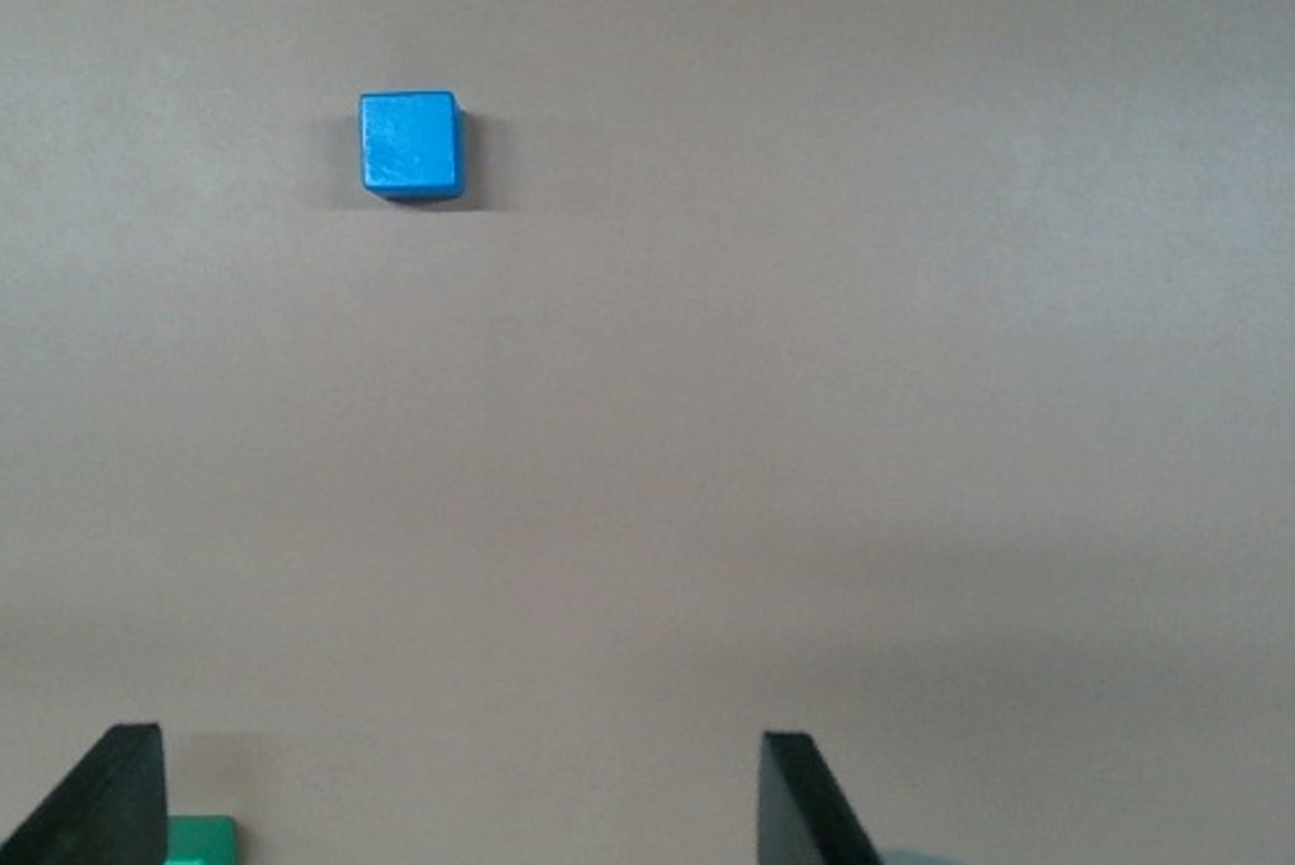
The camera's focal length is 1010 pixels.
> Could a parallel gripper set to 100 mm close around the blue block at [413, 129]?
yes
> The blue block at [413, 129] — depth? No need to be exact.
~516 mm
